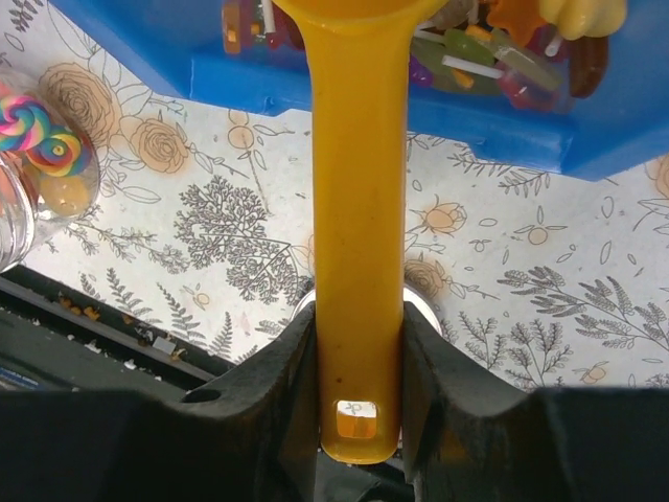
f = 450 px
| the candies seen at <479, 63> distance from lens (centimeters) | 14.3 |
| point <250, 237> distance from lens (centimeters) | 24.5 |
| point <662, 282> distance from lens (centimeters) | 21.7 |
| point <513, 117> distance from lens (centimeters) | 14.3 |
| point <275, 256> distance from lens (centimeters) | 24.8 |
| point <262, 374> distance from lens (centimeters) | 8.6 |
